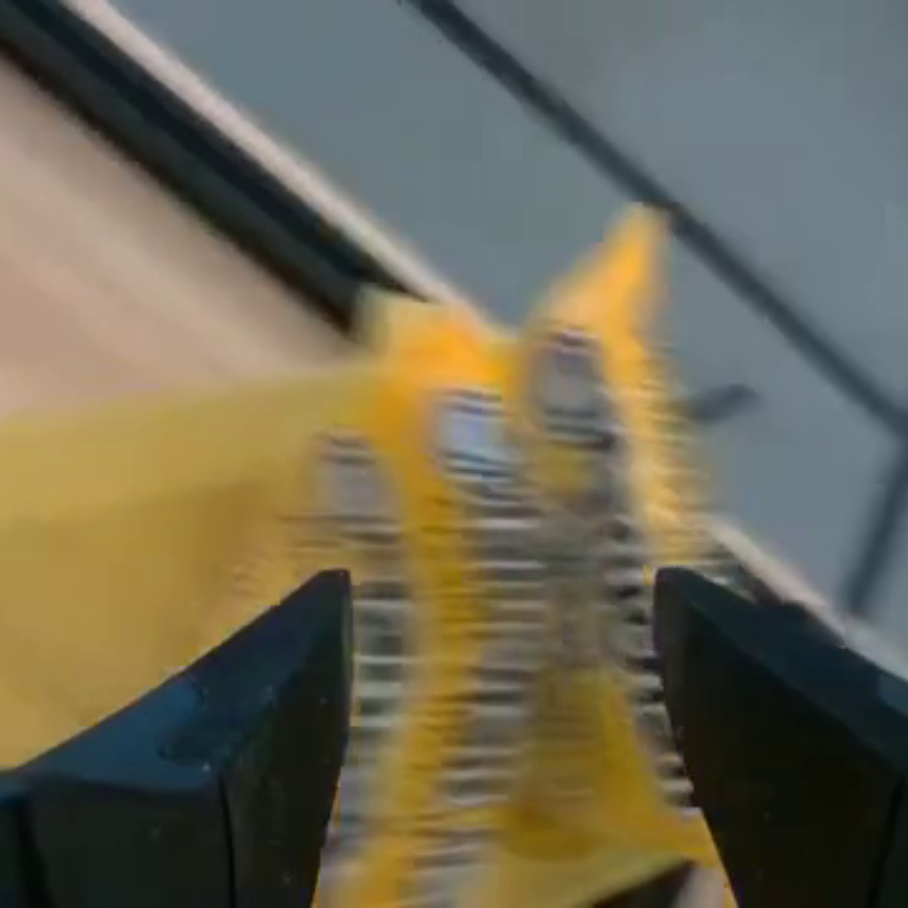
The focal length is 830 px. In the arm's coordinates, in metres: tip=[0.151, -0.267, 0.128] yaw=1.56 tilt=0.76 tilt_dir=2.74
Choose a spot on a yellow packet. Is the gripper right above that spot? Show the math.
Yellow packet: at (505, 546)
Spot straight below the gripper: (404, 637)
Error right in the picture: about 0.017 m
Error up in the picture: about 0.017 m
Picture right, in the arm's axes = (cos(yaw), sin(yaw)) = (cos(1.56), sin(1.56)) = (0.011, 1.000)
Picture up, in the arm's axes = (-sin(yaw), cos(yaw)) = (-1.000, 0.011)
Move = error right * picture right + error up * picture up = 0.017 * (0.011, 1.000) + 0.017 * (-1.000, 0.011) = (-0.017, 0.017) m
Target = tip + move = (0.151, -0.267) + (-0.017, 0.017) = (0.134, -0.250) m
Length of the move = sqrt((-0.017)^2 + 0.017^2) = 0.024 m
Lined up (within 0.02 m)? 0.024 >= 0.02, so no
